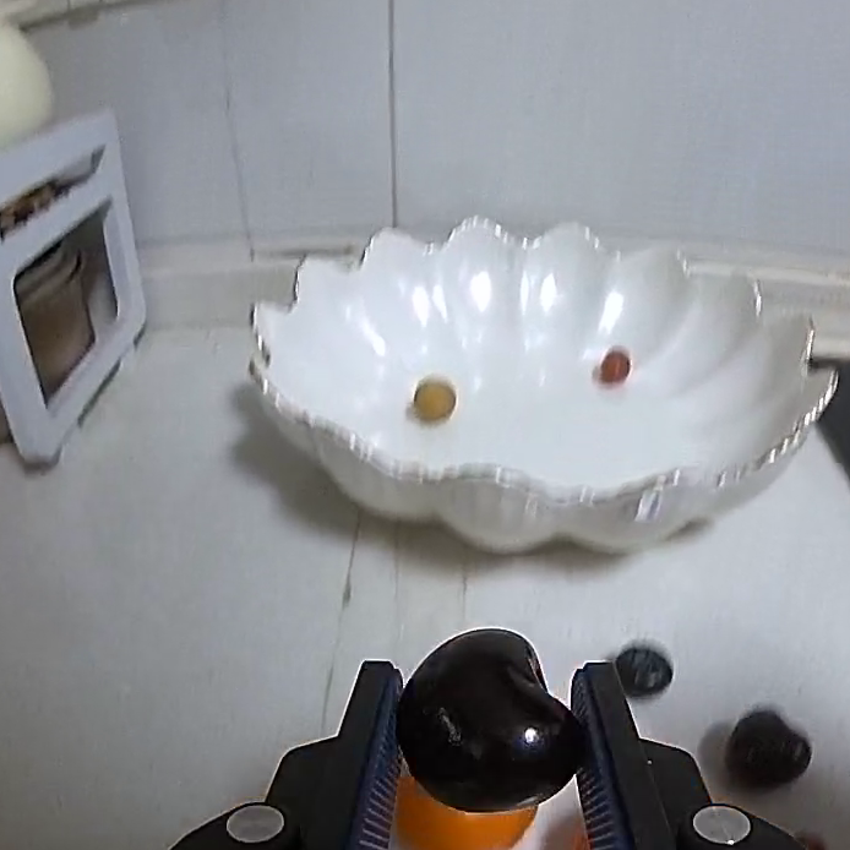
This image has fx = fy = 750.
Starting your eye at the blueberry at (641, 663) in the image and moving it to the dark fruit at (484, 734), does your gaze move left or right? left
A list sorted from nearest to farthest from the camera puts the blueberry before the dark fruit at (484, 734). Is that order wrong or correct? wrong
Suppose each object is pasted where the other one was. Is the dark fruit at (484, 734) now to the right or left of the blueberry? right
